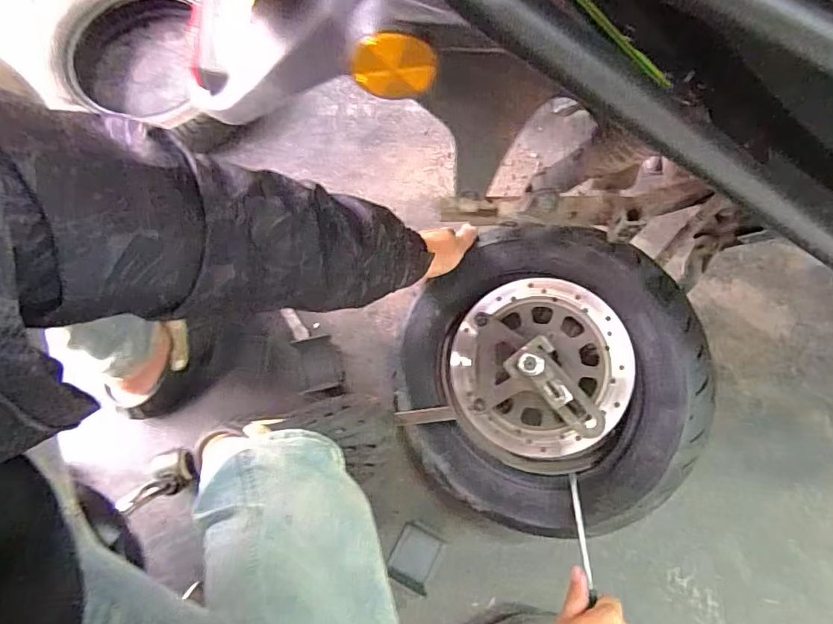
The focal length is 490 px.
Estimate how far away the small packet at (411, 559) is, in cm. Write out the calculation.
Opposite edges: (430, 530), (402, 585)
Physical size ≈ 9.0 cm
Size in pixels = √((430 - 402)² + (585 - 530)²) = 62 px
Depth = focal length · physical size / size in pixels = 490 · 9.0 / 62 = 71.1 cm
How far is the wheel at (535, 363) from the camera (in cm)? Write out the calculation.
Opposite edges: (395, 381), (715, 381)
Physical size ≈ 41.7 cm
Size in pixels = 715 - 395 = 320 px
Depth = focal length · physical size / size in pixels = 490 · 41.7 / 320 = 63.9 cm
